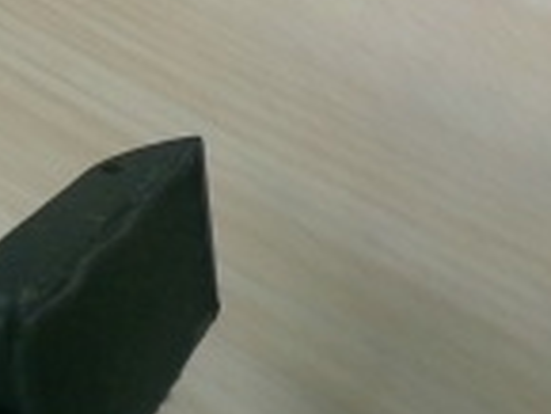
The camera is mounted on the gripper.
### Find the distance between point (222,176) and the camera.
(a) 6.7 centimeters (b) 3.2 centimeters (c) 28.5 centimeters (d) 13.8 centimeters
(d)

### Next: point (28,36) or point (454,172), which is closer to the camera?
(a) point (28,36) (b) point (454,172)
(b)

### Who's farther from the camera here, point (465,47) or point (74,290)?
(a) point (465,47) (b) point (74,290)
(a)

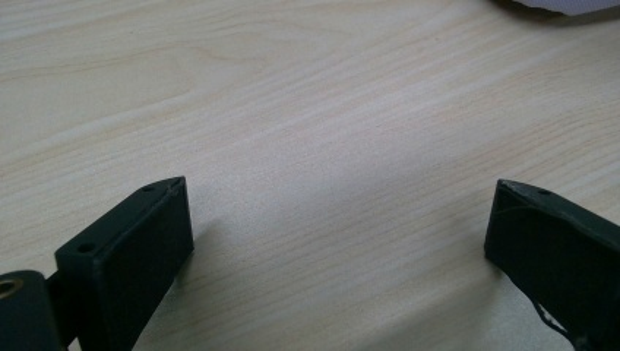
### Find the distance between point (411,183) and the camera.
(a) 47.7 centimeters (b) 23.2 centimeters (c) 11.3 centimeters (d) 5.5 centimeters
(c)

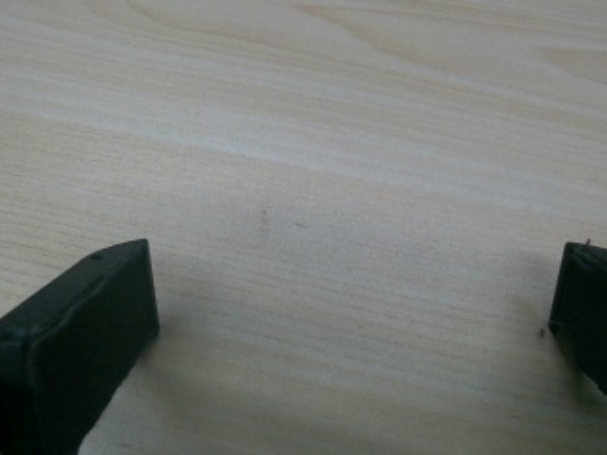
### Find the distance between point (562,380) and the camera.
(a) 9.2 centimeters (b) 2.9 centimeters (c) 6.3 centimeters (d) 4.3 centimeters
(a)

